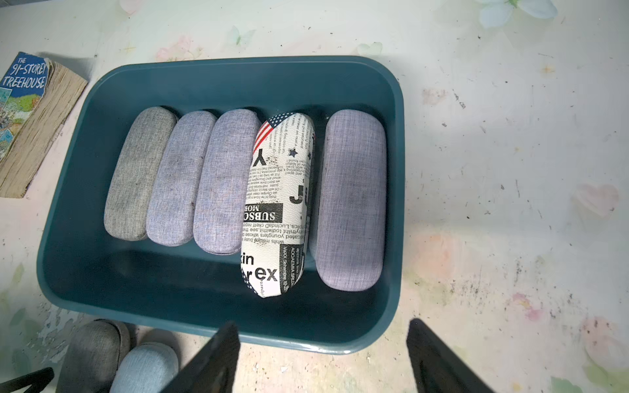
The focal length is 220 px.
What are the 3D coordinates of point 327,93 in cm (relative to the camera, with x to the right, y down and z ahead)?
(1.3, -11.6, 25.5)

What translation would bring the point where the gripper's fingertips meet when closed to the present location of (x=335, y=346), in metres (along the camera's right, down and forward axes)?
(0.015, 0.052, 0.074)

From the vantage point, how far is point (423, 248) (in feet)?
0.791

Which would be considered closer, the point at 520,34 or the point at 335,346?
the point at 335,346

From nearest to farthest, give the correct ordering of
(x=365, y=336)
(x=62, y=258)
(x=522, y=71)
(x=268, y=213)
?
(x=365, y=336) < (x=268, y=213) < (x=62, y=258) < (x=522, y=71)

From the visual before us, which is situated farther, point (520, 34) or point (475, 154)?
point (520, 34)

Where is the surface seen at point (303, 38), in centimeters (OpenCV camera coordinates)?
(-1.8, -22.1, 32.2)

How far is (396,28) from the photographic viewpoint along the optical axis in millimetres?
301

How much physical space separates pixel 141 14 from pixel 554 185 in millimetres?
650

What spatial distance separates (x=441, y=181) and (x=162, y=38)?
0.476 m

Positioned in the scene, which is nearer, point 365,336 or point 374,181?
point 365,336

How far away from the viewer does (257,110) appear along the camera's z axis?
29.4 cm

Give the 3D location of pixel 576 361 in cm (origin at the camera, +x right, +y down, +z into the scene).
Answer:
(24.2, 13.8, 20.4)

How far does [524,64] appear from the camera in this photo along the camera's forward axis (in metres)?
0.265

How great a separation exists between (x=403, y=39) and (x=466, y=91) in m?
0.105

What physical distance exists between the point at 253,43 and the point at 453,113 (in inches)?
11.70

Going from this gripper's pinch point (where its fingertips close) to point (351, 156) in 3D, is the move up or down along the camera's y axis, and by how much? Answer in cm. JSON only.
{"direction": "up", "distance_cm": 8.9}

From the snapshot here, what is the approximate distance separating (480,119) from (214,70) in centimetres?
31.0

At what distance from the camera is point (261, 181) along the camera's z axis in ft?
0.682

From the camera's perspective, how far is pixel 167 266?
273mm

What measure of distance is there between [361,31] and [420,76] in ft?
0.342

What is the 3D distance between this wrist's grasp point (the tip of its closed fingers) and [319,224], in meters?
0.104

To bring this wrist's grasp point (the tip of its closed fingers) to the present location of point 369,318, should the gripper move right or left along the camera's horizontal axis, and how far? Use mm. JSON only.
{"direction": "right", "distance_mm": 44}

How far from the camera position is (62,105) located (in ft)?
1.079

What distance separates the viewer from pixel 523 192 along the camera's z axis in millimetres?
238

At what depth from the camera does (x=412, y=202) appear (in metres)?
0.252

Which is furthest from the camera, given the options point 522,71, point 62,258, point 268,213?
point 522,71
